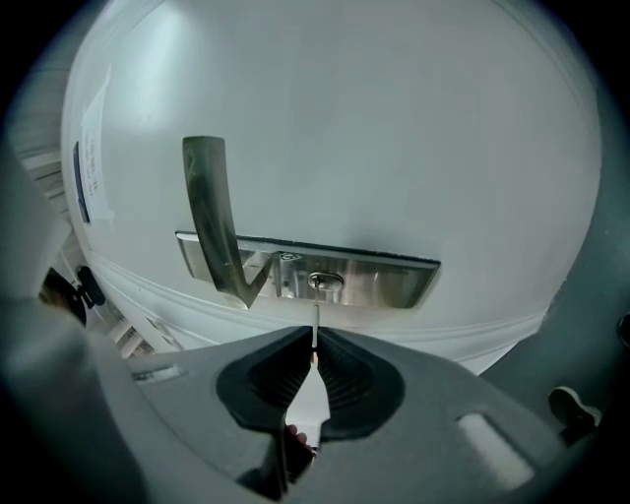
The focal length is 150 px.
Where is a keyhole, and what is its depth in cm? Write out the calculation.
Position in the image: (325, 283)
Edges: (308, 282), (344, 282)
Size in the image = 344 − 308 = 36 px
Real size ≈ 3.6 cm
Distance = focal length × real size / size in the image = 150 × 3.6 / 36 = 15.0 cm
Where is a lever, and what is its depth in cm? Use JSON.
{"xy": [213, 217], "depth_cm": 7.7}
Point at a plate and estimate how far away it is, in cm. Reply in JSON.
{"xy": [395, 281], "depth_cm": 14.2}
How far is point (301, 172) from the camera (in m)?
0.112
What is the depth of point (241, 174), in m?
0.116
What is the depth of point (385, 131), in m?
0.090
